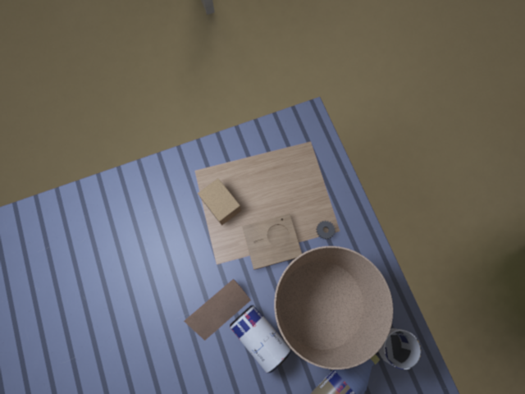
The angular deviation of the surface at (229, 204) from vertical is 90°.
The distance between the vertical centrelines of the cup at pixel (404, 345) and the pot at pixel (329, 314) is 16 centimetres.
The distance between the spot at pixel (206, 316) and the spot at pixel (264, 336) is 13 centimetres.
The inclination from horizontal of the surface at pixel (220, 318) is 45°.
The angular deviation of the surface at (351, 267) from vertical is 6°.
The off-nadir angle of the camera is 15°.
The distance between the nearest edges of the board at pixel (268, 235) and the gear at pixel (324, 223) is 5 centimetres.
